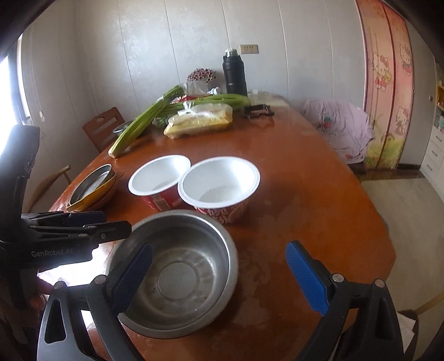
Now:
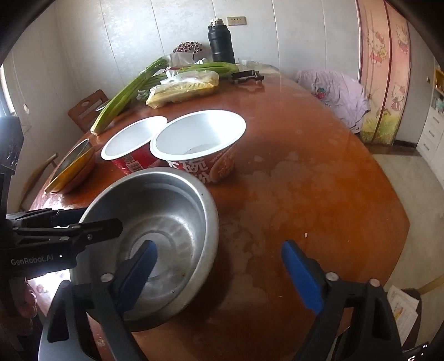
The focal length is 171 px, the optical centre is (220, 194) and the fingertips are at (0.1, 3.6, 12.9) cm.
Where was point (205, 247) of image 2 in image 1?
[229, 275]
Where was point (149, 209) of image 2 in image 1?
[175, 243]
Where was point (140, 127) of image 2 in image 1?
[164, 164]
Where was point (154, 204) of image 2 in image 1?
[179, 239]
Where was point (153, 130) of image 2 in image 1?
[177, 170]
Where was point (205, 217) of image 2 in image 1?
[227, 252]
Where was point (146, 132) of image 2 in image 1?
[171, 171]
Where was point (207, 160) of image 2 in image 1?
[228, 207]
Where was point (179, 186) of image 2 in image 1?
[203, 227]
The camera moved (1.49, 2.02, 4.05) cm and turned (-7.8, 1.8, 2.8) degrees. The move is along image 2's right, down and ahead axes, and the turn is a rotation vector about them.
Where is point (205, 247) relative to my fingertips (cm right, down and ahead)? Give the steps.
In image 1: (229, 275)
Lens distortion: too large to triangulate
Depth by eye ≈ 9.9 cm
Right of the camera = (x - centre x) · depth / focal length = (205 - 220) · 9.9 / 171 = -0.9 cm
Down from the camera = (y - centre y) · depth / focal length = (247 - 194) · 9.9 / 171 = 3.1 cm
Offset = (right, down, depth) - fingertips = (-0.9, 3.1, 9.9) - (0.1, 3.6, 12.9) = (-1.0, -0.5, -3.0) cm
Would closing now pinch that exact spot? maybe
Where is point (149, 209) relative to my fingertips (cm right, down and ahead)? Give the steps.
In image 1: (175, 243)
Lens distortion: too large to triangulate
Depth by eye ≈ 16.5 cm
Right of the camera ≈ -7.3 cm
Down from the camera ≈ 1.5 cm
Offset = (right, down, depth) - fingertips = (-7.3, 1.5, 16.5) - (0.1, 3.6, 12.9) = (-7.4, -2.1, 3.6) cm
Would closing now pinch that exact spot? no
